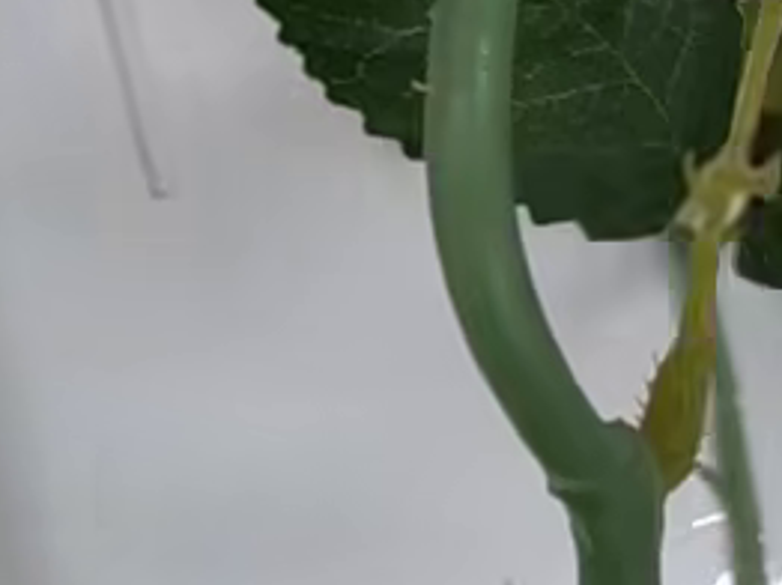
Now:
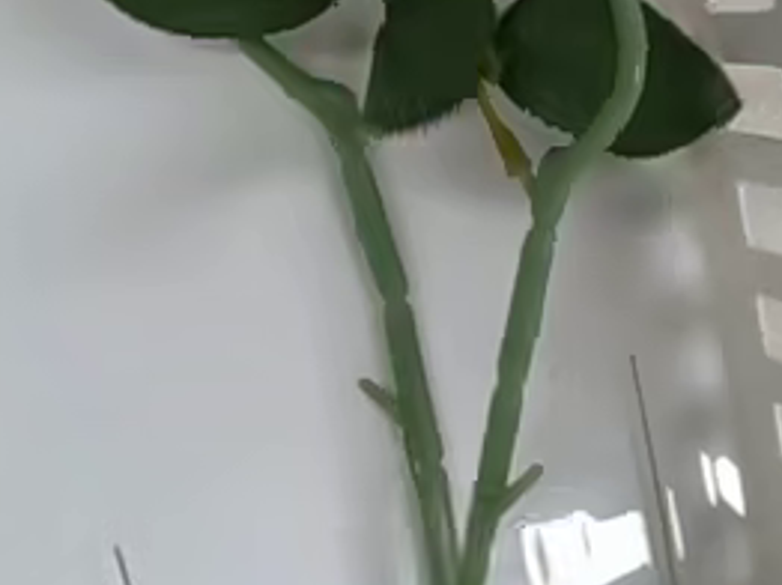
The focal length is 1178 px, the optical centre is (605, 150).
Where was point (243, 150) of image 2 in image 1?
[610, 281]
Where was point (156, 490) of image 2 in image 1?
[540, 549]
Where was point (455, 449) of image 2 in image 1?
[769, 523]
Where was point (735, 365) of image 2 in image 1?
out of view
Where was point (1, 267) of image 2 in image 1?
[434, 373]
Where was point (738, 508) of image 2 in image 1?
out of view
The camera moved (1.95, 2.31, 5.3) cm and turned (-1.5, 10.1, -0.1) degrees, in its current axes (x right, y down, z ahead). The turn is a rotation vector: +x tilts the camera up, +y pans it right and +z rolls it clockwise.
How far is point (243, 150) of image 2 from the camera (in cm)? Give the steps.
Match in image 1: (610, 281)
Lens distortion: small
Without the rotation = (610, 281) rotated by (1.5, -10.1, 0.1) degrees = (400, 251)
Shift in x = 400 − 243 = 157 px
Pixels from centre = 400 − 605 = -205 px
Depth = (focal length × move right − pixels from centre × move ahead) ÷ shift = (1178 × 1.95 − (-205) × 5.3) ÷ 157 = (2297.1 − (-1086.5)) ÷ 157 = 3383.6 ÷ 157 = 21.6 cm
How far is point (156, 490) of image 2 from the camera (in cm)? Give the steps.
Match in image 1: (540, 549)
Lens distortion: small
Without the rotation = (540, 549) rotated by (1.5, -10.1, 0.1) degrees = (328, 524)
Shift in x = 328 − 156 = 172 px
Pixels from centre = 328 − 605 = -277 px
Depth = (focal length × move right − pixels from centre × move ahead) ÷ shift = (1178 × 1.95 − (-277) × 5.3) ÷ 172 = (2297.1 − (-1468.1)) ÷ 172 = 3765.2 ÷ 172 = 21.9 cm
